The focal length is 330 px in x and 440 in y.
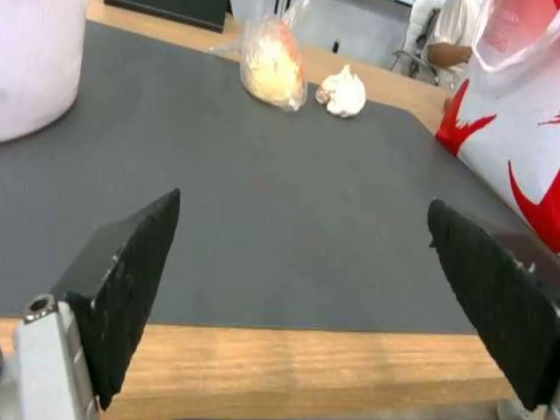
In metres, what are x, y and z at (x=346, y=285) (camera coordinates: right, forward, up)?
(0.047, 0.233, -0.040)

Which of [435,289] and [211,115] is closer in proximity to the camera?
[435,289]

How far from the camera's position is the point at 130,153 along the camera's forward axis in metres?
0.262

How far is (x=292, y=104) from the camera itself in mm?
410

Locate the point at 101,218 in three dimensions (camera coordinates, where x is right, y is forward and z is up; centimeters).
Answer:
(-11.4, 20.6, -0.4)

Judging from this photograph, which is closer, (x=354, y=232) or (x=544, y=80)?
(x=354, y=232)

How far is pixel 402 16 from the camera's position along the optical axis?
348.7cm

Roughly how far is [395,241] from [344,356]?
127mm

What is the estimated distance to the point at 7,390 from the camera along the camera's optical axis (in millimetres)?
72

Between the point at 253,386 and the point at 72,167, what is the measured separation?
0.174 m

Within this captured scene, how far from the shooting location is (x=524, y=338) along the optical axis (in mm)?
83

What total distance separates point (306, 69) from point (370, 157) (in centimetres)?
26.8

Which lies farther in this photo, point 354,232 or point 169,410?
point 354,232

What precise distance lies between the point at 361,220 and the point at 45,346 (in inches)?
10.36

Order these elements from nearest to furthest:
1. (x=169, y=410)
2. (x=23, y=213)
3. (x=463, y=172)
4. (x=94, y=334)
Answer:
(x=94, y=334) → (x=169, y=410) → (x=23, y=213) → (x=463, y=172)

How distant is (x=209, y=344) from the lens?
0.170 metres

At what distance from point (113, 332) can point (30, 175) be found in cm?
18.1

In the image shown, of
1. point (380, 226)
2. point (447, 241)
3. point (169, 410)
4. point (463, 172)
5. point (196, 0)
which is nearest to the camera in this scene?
point (447, 241)

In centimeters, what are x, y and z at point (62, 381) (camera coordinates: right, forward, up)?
(-4.2, 6.2, -2.5)

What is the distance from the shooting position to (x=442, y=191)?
0.397 metres

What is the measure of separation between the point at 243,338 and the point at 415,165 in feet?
1.105

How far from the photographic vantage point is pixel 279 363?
17.5 centimetres

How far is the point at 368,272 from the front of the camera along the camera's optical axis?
0.250m
